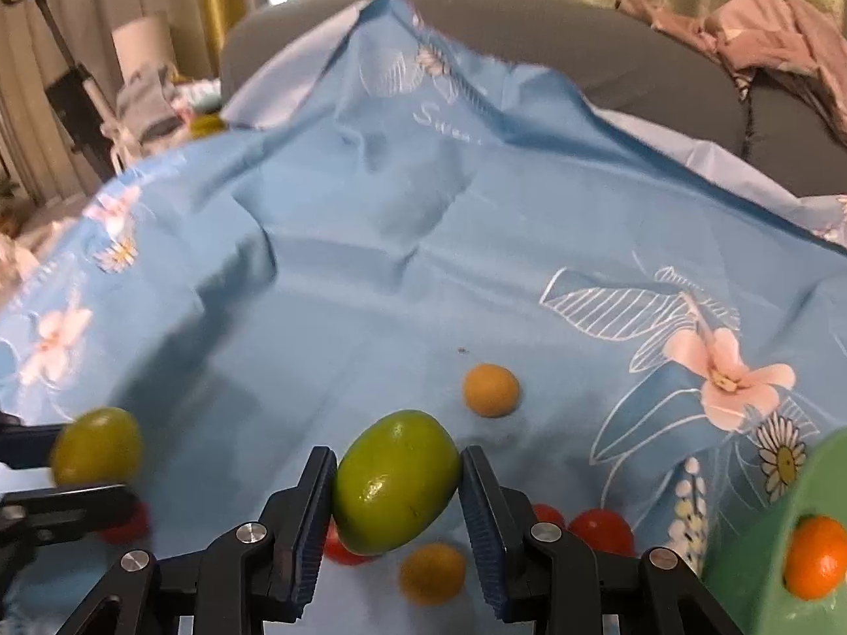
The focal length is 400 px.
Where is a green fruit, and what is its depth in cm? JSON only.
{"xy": [396, 481], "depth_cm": 10.2}
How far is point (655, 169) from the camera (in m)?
0.36
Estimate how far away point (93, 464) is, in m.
0.11
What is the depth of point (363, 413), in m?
0.20
